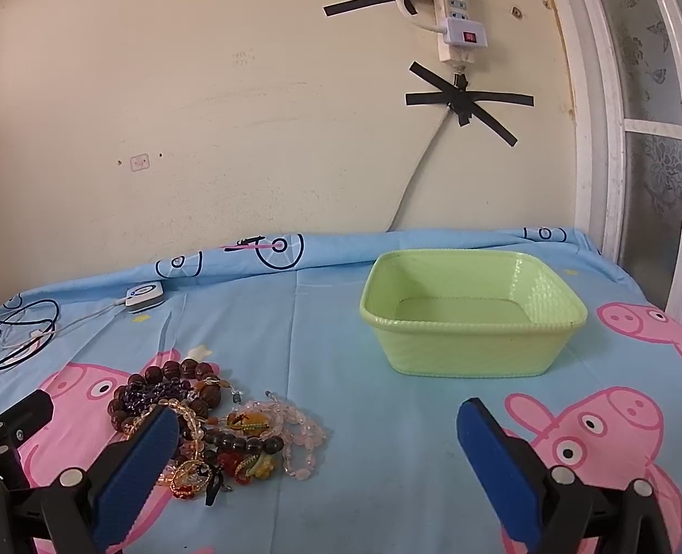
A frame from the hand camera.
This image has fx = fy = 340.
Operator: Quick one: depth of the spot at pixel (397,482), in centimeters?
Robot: 15.6 cm
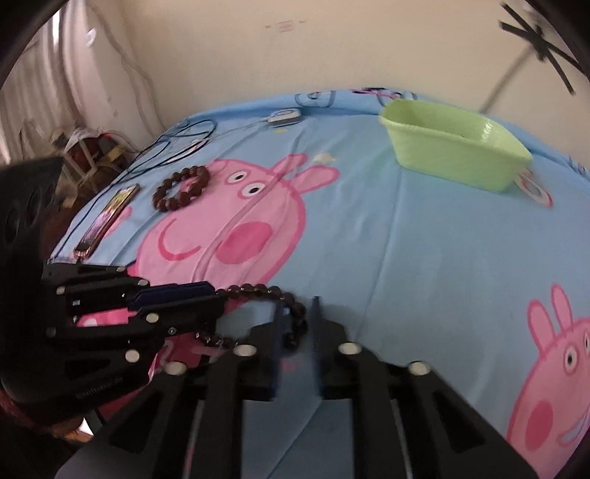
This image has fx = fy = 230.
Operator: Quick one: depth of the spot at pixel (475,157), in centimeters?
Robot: 14.7 cm
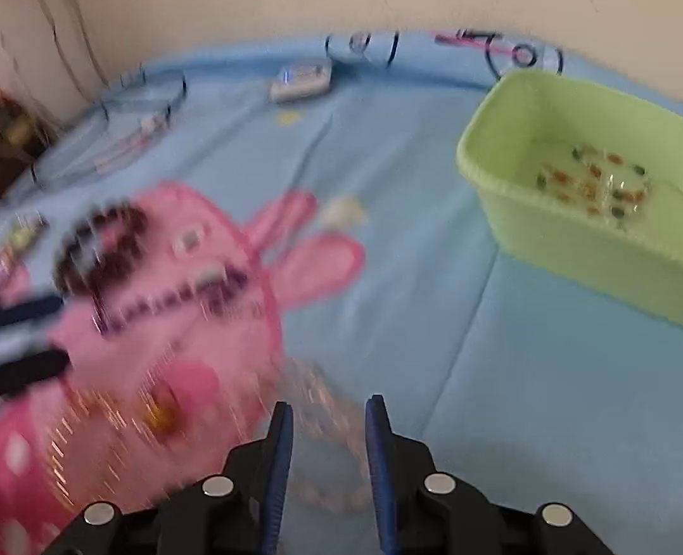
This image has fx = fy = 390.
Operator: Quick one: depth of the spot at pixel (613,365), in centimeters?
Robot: 13.9 cm
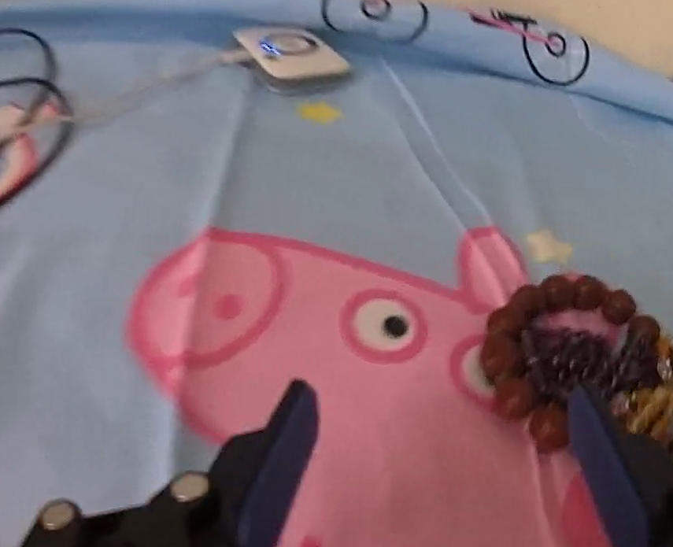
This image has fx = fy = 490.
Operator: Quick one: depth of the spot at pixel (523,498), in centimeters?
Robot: 14.7 cm
